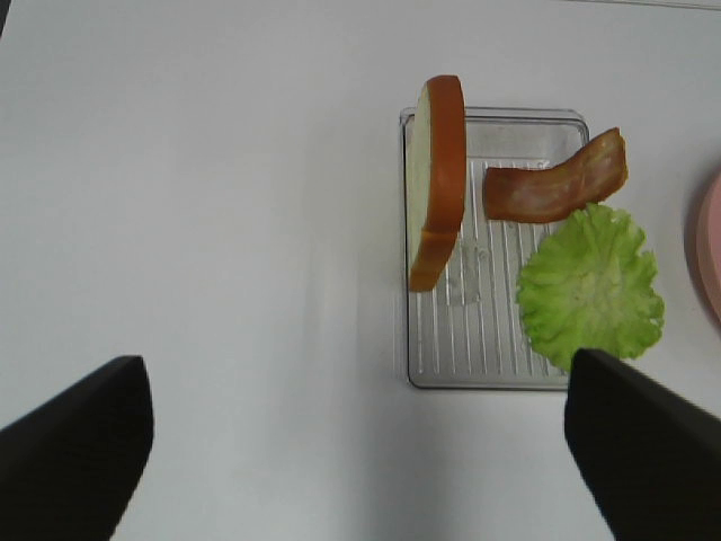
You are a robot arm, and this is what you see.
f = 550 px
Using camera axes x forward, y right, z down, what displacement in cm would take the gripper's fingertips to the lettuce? (25.6, 15.4, 0.2)
